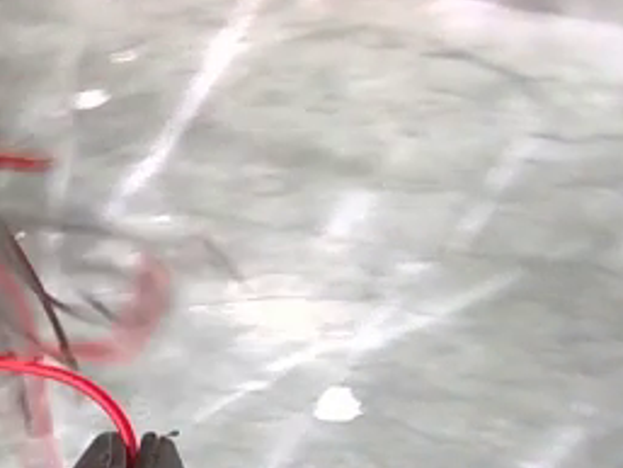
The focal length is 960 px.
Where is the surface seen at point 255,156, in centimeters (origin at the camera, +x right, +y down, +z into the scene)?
(-1.5, -2.0, 25.0)

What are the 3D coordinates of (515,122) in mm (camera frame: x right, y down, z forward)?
(46, -25, 232)

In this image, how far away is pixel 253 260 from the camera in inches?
9.93

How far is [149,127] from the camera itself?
0.26m

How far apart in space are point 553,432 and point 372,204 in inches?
2.77

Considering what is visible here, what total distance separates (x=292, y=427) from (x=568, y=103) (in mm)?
105

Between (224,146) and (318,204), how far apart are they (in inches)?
1.16

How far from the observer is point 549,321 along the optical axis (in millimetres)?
234

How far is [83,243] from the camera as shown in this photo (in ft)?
0.87

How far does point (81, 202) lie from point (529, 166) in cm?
11.9

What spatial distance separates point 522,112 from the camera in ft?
0.76

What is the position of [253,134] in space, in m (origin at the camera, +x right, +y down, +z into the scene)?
(-0.016, -0.025, 0.249)

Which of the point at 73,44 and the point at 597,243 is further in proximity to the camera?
the point at 73,44

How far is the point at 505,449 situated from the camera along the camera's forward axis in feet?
0.78

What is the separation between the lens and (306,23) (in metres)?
0.24

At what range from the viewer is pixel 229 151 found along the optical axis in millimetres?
252

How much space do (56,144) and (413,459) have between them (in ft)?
0.42

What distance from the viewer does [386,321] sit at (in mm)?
244

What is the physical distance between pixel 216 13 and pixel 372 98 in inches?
1.81
